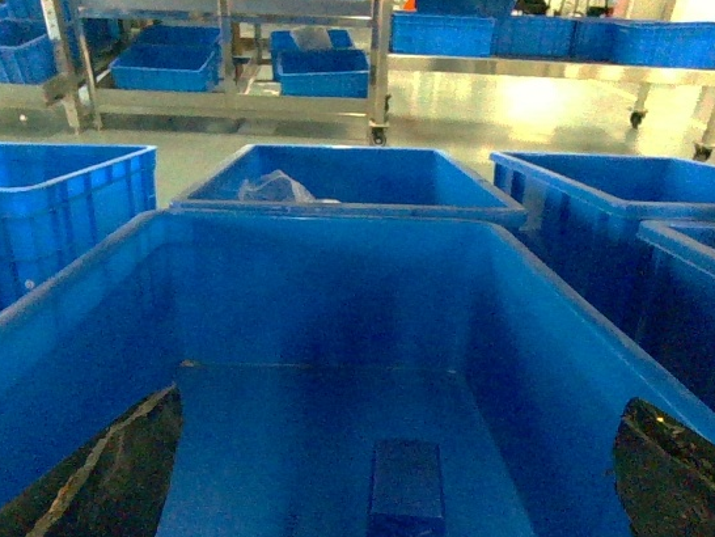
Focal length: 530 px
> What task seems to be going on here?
The gripper seems to be picking up or placing a small dark block in a container.
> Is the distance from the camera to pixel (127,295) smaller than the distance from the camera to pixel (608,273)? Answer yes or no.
yes
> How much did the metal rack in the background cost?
The photo can't show what the rack cost, so I can't tell.
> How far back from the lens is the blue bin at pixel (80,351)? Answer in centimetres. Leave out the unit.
32.8
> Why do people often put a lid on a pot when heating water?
A lid keeps the heat in, so the water boils sooner.
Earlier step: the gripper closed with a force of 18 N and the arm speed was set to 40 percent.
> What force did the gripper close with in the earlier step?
18 N
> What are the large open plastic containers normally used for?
Holding and moving items
